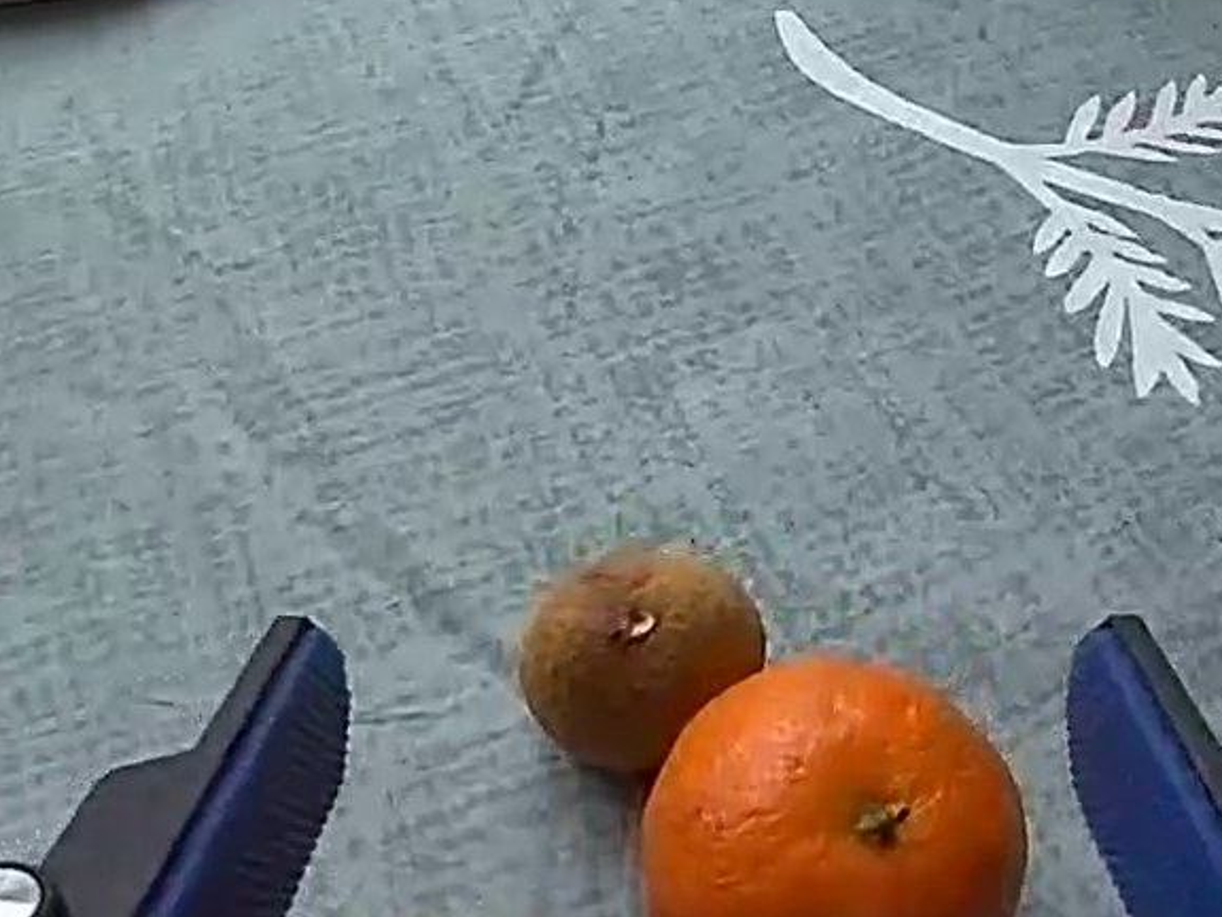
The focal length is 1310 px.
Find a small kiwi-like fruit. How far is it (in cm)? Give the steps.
Location: (633, 637)
Endpoints: (546, 733), (717, 565)
Apparent span = √((717 − 546)² + (733 − 565)²) = 240 px
True span ≈ 2.7 cm
Distance from the camera = focal length × true span ÷ apparent span = 1310 × 2.7 ÷ 240 = 14.7 cm
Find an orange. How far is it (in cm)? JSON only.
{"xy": [834, 839], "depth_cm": 11.2}
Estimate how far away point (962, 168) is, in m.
0.218
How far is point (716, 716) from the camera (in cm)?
12.4
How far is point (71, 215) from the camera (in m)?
0.217
